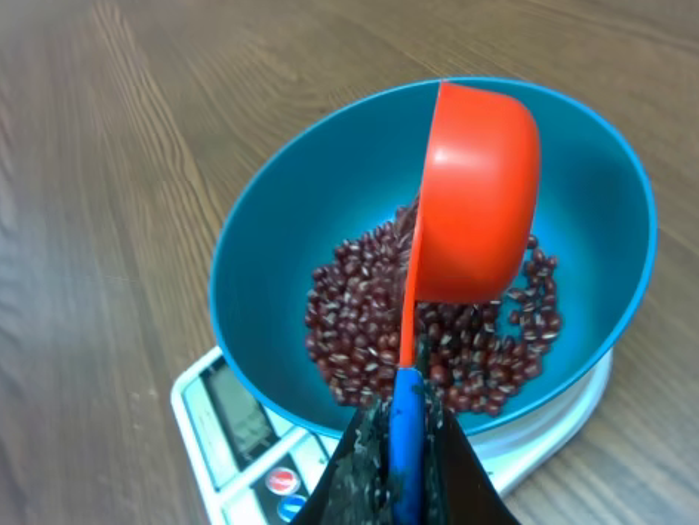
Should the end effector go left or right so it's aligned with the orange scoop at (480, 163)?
Pretty sure it's right.
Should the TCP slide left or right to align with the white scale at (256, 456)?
Left, I think.
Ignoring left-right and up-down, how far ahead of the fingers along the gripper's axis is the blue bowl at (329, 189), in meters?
Approx. 0.165 m.
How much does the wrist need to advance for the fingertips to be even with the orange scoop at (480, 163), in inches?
Close to 1.8 in.
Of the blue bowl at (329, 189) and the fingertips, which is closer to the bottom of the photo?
The fingertips are closer to the bottom edge than the blue bowl at (329, 189).
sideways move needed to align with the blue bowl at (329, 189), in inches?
Estimate: 1.9 in left.
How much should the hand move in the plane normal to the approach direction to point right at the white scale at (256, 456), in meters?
It's 0.078 m left and 0.111 m down in the gripper's frame.
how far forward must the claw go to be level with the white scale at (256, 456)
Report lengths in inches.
That'd be 3.8 in.
